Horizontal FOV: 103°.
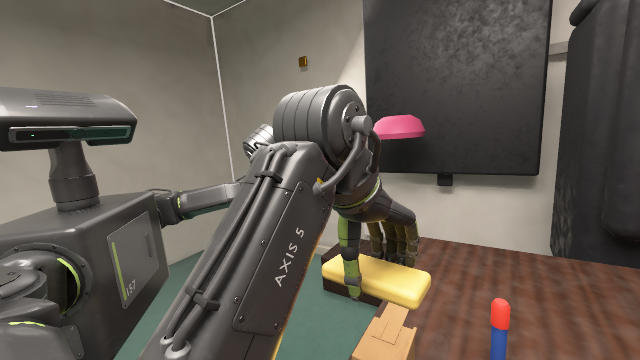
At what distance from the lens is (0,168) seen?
1.724 meters

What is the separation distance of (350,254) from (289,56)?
2.567 m

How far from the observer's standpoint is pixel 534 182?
1.663 meters

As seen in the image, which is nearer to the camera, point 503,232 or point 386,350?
point 386,350

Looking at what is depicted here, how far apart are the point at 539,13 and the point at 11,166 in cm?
340.5

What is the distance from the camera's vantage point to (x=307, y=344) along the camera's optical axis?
5.068 feet

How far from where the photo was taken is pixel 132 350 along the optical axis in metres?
1.599

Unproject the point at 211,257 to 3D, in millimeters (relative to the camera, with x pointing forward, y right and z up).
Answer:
(154, -65, -46)

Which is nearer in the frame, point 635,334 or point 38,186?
point 635,334

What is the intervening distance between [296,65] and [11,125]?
92.64 inches

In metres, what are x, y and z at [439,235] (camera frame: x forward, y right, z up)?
(2.049, 0.954, -0.443)

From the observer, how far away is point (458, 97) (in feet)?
5.361

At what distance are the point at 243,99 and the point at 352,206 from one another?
2.993m

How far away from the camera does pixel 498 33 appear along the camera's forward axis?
1.469 m

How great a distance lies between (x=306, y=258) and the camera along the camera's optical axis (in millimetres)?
181

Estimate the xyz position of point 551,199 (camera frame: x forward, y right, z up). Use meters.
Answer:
(1.633, 1.474, -0.124)

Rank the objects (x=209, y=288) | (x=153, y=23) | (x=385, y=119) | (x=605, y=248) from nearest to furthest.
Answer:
(x=209, y=288)
(x=605, y=248)
(x=385, y=119)
(x=153, y=23)

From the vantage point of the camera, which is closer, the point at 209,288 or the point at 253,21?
the point at 209,288

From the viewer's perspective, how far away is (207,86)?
296.5cm

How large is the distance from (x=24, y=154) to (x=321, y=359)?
95.86 inches

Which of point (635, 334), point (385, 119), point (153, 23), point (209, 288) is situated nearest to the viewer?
point (209, 288)

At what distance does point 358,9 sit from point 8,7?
95.93 inches

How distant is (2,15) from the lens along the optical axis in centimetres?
170.8
